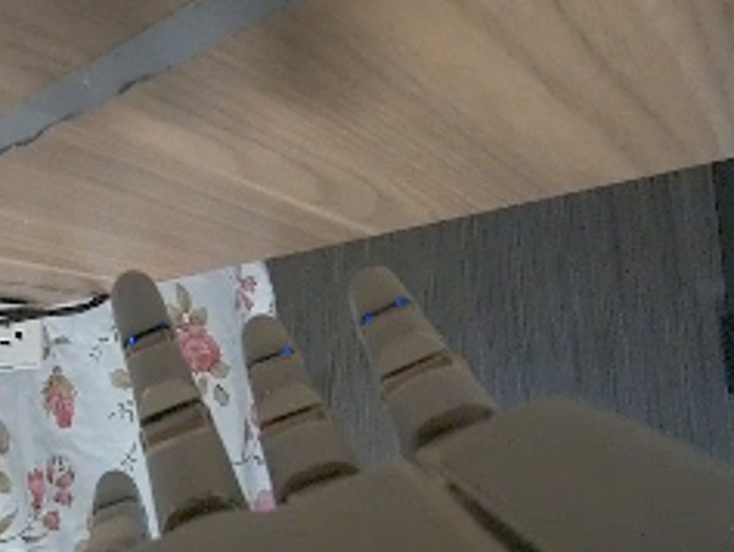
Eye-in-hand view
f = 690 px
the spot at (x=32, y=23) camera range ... 15 cm
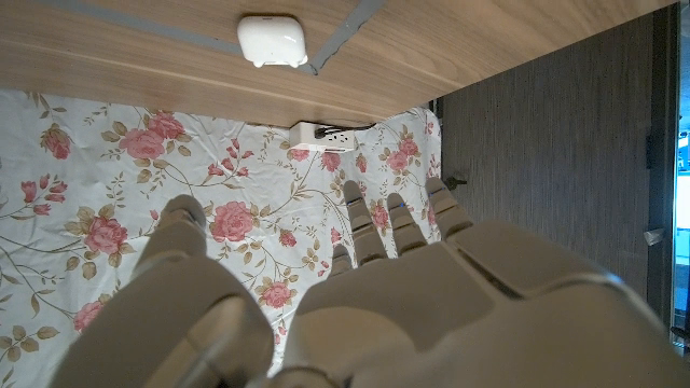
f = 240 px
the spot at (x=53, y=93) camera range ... 37 cm
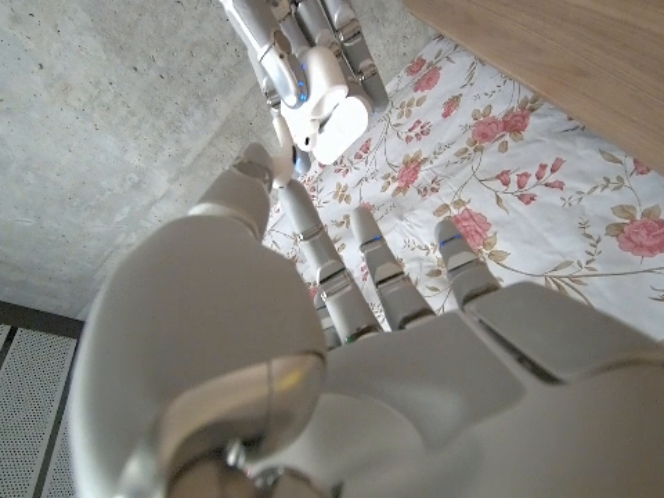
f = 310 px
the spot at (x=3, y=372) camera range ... 95 cm
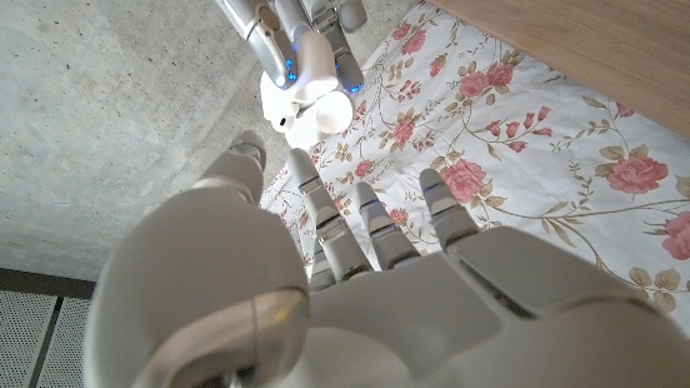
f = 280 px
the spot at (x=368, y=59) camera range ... 84 cm
